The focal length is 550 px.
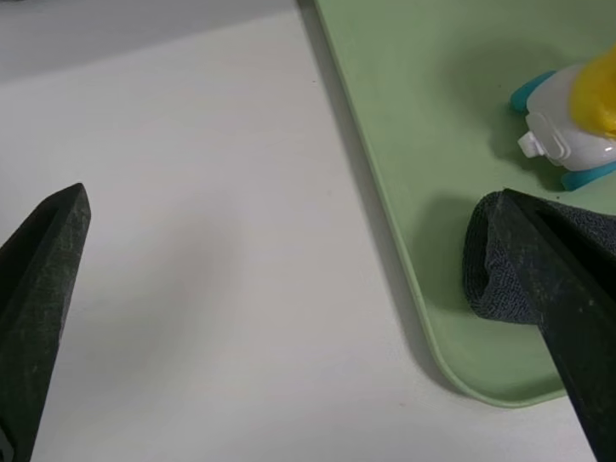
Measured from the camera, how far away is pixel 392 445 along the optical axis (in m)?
0.255

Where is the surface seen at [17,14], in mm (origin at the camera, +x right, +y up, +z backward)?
(-164, 122, -289)

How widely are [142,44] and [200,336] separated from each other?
16.1 cm

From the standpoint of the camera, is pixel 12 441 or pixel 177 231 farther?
pixel 177 231

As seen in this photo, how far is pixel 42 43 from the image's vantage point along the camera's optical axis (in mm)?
287

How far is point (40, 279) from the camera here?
88 millimetres

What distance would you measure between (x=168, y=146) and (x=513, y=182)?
0.176m

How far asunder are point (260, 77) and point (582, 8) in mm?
180

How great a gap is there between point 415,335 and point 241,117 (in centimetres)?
14.0

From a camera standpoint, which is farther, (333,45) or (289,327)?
(333,45)

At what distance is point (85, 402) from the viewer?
0.812ft

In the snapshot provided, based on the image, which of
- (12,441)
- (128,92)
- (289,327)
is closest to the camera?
(12,441)

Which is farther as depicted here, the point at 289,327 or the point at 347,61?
the point at 347,61

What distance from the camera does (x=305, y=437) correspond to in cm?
25.3

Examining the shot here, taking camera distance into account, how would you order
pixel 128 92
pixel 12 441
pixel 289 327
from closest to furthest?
pixel 12 441 → pixel 289 327 → pixel 128 92

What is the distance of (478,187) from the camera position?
0.284 meters

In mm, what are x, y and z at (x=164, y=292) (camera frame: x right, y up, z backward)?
(-70, -30, -262)

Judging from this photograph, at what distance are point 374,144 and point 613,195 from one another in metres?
0.120

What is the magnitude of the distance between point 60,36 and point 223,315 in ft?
0.587

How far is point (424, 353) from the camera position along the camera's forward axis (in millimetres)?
266

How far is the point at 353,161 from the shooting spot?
285mm

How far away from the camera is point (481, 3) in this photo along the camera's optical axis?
30.8 cm

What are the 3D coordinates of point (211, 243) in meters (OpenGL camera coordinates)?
(-0.048, -0.006, -0.269)
